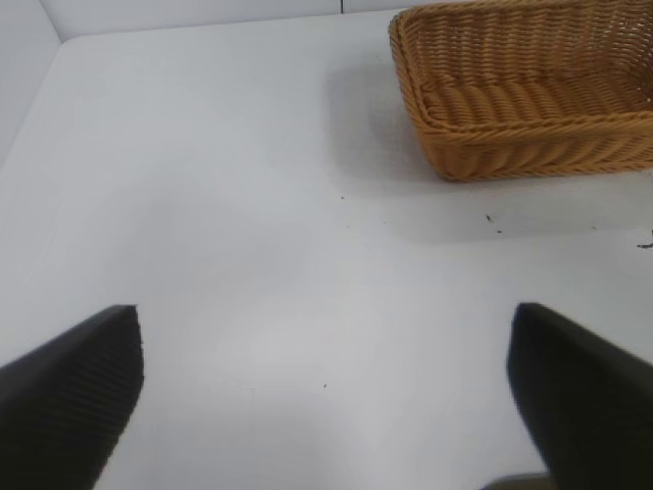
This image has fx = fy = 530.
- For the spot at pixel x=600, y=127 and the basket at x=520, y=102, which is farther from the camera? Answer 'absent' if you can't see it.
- the basket at x=520, y=102
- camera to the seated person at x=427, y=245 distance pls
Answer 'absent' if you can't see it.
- absent
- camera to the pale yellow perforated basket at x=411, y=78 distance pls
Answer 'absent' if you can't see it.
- absent
